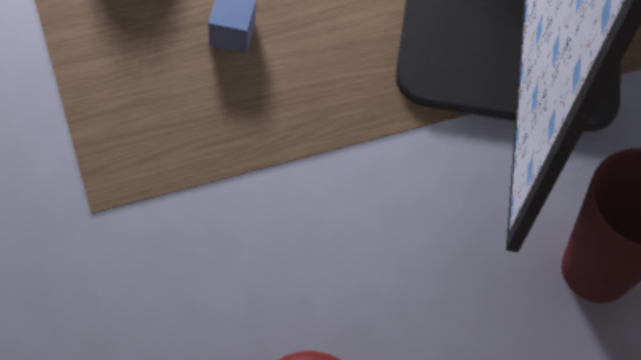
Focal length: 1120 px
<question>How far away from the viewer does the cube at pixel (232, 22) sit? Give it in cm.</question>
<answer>~83.4 cm</answer>
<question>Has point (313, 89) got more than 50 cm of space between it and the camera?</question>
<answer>yes</answer>
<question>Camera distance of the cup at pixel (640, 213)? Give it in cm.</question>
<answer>~75.7 cm</answer>
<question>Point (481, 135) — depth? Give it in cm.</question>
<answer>~83.8 cm</answer>
